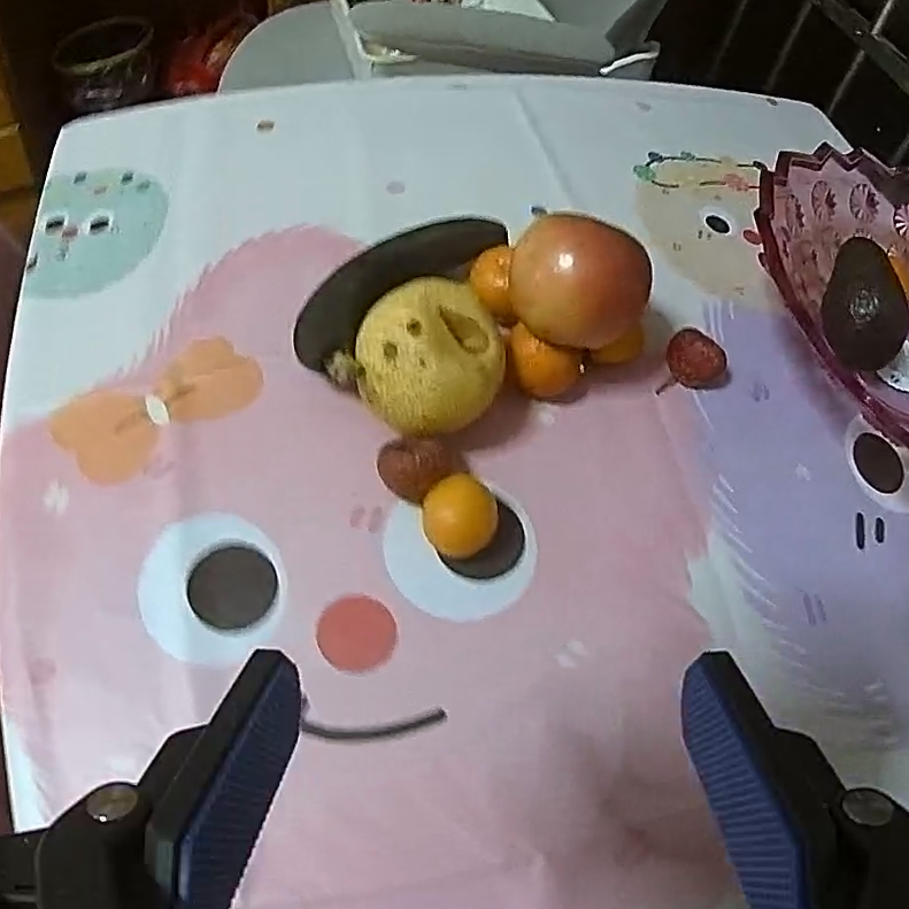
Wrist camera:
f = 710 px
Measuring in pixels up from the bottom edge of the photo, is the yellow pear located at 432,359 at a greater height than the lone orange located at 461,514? yes
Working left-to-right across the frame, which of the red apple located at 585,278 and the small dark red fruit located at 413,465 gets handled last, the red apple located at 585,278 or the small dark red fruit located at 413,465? the red apple
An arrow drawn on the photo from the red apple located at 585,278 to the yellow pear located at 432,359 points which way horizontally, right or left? left
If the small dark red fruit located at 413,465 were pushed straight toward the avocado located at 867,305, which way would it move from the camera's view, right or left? right
